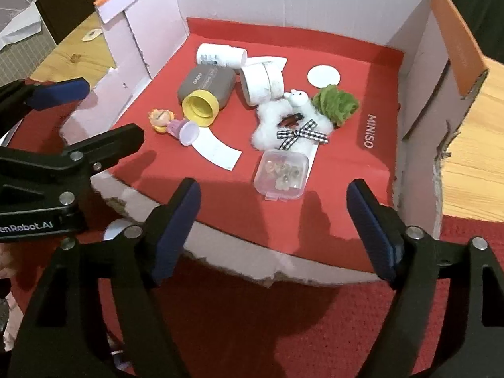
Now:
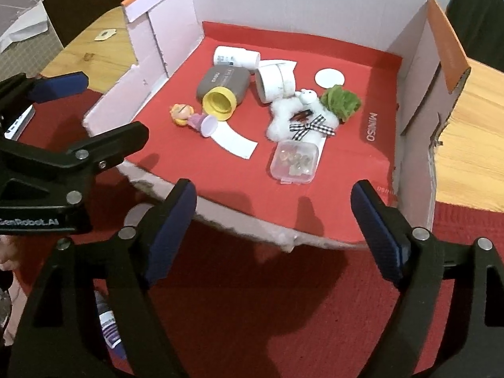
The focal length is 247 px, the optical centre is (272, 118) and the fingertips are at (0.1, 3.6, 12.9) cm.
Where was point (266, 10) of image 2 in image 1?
[253, 3]
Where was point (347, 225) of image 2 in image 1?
[339, 247]
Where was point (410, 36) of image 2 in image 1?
[413, 29]
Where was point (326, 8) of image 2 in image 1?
out of view
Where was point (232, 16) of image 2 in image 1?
[218, 11]
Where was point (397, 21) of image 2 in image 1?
[398, 12]
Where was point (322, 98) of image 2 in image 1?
[314, 100]
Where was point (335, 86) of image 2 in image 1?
[329, 86]
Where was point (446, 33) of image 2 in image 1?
[455, 27]
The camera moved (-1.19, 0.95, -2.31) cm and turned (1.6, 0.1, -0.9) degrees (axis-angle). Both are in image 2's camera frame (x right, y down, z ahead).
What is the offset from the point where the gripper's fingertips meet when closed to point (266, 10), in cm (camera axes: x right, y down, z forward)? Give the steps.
In image 1: (253, 3)
Lens distortion: too large to triangulate
Depth by eye ≈ 27.0 cm
Right of the camera ≈ -0.7 cm
Down from the camera ≈ -12.6 cm
From the fingertips = (right, down, depth) - fingertips = (-0.7, -12.6, 27.0) - (0.1, 3.6, 12.9) = (-0.8, -16.2, 14.1) cm
Between the fingers? no
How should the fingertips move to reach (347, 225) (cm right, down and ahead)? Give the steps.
In image 1: (339, 247)
Lens distortion: too large to triangulate
Depth by eye ≈ 15.7 cm
Right of the camera ≈ 5.3 cm
Down from the camera ≈ 7.6 cm
From the fingertips = (right, down, depth) - fingertips = (5.3, 7.6, 15.7) - (0.1, 3.6, 12.9) = (5.2, 4.0, 2.8) cm
Between the fingers? no
